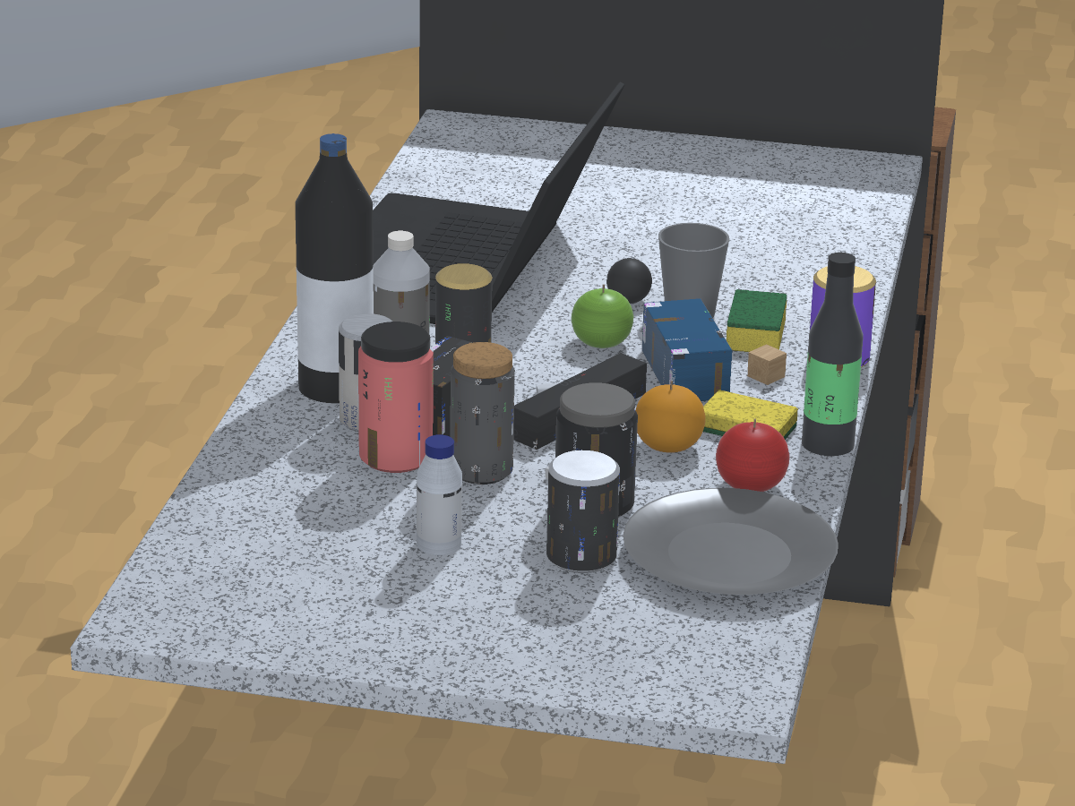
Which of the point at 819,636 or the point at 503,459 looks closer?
the point at 503,459

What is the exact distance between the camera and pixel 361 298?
3.317 meters

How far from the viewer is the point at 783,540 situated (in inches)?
121.72

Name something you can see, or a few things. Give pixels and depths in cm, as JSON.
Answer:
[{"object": "sponge", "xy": [756, 320], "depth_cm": 349.8}]

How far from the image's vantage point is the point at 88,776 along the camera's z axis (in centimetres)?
396.3

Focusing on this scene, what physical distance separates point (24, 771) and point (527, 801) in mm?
688

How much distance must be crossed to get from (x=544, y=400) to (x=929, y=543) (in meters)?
1.446

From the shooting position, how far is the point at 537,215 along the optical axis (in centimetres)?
348.7

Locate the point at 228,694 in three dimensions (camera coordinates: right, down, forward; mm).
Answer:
(-440, 416, 4152)

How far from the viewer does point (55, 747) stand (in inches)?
158.44

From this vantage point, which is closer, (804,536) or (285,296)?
(804,536)

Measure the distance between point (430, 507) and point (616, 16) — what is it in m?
1.246

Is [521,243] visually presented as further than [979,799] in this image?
No

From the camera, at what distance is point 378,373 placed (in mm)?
3158

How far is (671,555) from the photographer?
10.034 feet

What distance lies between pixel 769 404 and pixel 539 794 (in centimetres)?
85.5

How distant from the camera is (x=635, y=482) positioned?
3.209 metres

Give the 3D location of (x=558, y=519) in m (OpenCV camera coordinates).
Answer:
(0.022, 0.121, 3.009)
